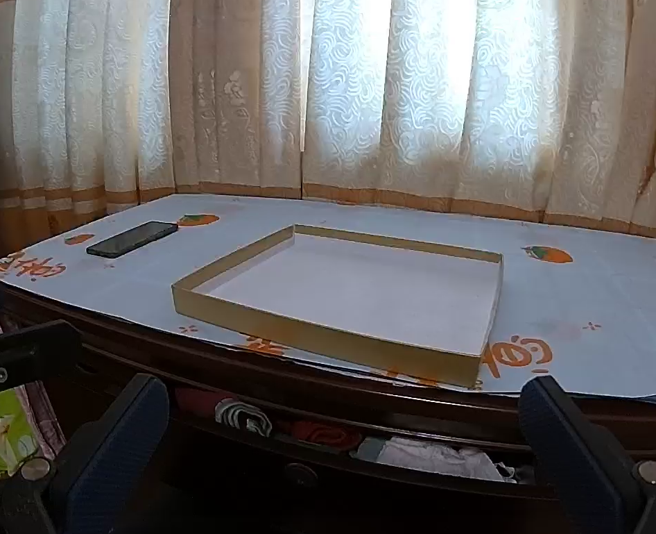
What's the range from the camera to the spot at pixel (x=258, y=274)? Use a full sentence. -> The distance from the camera to the spot at pixel (x=258, y=274) is 20.1 inches.
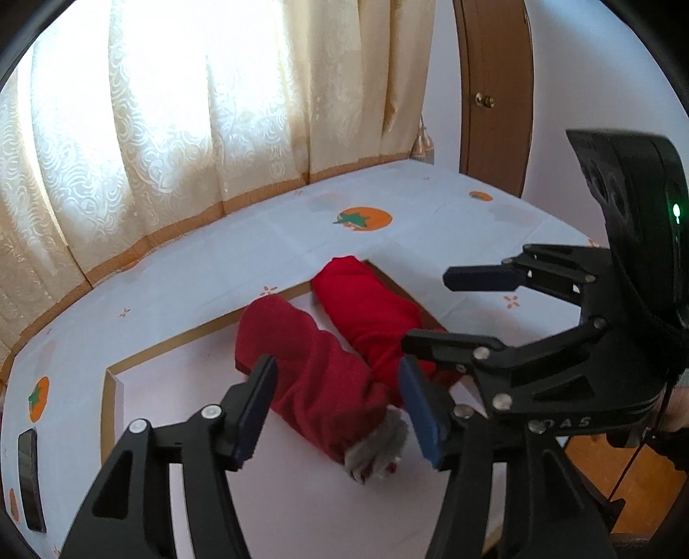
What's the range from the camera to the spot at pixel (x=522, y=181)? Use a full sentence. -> The distance from the camera to the spot at pixel (x=522, y=181) is 48.2 inches.
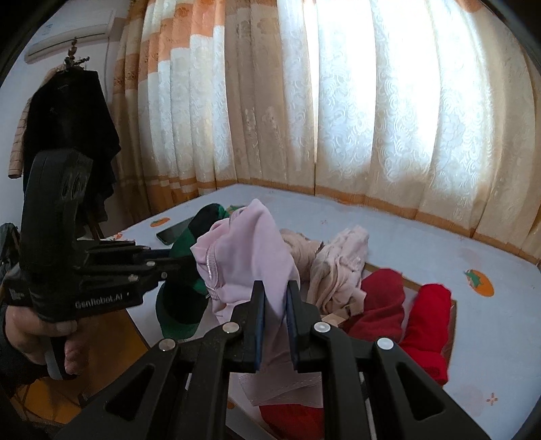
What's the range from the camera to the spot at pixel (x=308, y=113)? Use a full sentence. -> The distance from the camera to the spot at pixel (x=308, y=113) is 19.3 inches.
